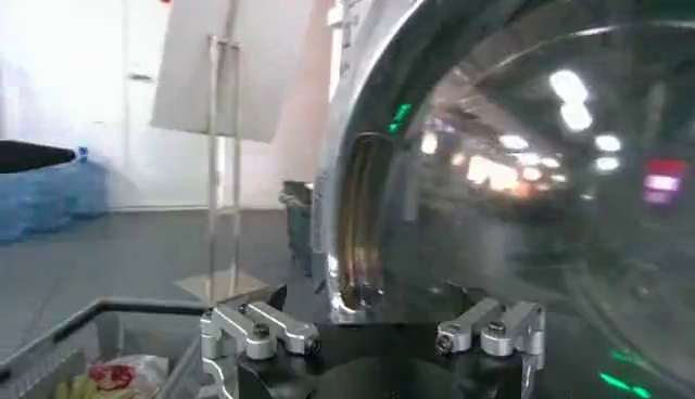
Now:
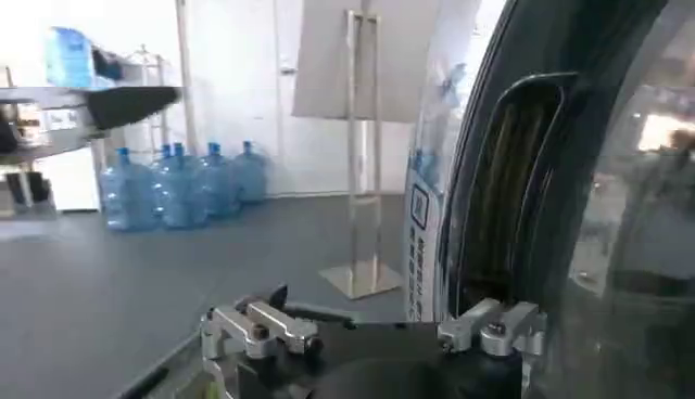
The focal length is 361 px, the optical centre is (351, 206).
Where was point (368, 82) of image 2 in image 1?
[229, 102]
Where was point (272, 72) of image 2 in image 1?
[118, 75]
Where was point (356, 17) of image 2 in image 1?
[220, 43]
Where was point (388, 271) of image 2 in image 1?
[246, 278]
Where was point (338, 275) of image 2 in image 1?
[194, 284]
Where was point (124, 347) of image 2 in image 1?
out of view
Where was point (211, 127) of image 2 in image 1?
[34, 127]
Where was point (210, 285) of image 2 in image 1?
[37, 304]
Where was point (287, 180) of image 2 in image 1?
[133, 192]
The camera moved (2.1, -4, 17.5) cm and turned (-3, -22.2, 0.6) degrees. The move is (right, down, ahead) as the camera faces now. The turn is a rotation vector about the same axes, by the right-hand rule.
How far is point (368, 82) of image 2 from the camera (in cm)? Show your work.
Match in image 1: (229, 102)
Lens distortion: small
Corrected for the turn = (229, 102) rotated by (3, 22.2, -0.6) degrees = (371, 88)
Shift in y = 88 - 82 = 6 px, too small to triangulate
Depth ≈ 144.0 cm
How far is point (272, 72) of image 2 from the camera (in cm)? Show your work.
Match in image 1: (118, 75)
Lens distortion: small
Corrected for the turn = (118, 75) rotated by (3, 22.2, -0.6) degrees = (280, 76)
Shift in x = 280 - 272 = 8 px, too small to triangulate
Depth ≈ 314.0 cm
